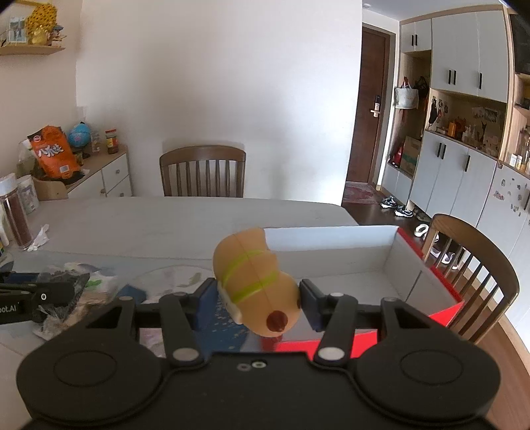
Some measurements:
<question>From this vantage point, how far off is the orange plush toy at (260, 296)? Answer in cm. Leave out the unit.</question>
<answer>12.8</answer>
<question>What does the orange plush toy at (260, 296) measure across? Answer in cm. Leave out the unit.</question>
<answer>3.7</answer>
